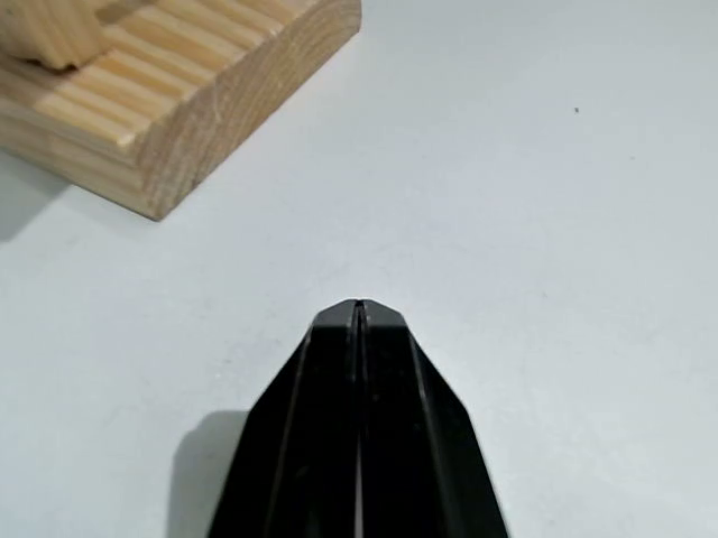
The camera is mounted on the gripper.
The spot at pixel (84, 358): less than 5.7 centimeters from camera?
no
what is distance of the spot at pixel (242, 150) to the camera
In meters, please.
0.134
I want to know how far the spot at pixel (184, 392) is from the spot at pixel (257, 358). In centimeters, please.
2.1
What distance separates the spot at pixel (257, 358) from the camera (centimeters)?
9.9
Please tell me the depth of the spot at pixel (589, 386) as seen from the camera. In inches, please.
4.0
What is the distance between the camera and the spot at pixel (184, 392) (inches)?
3.7
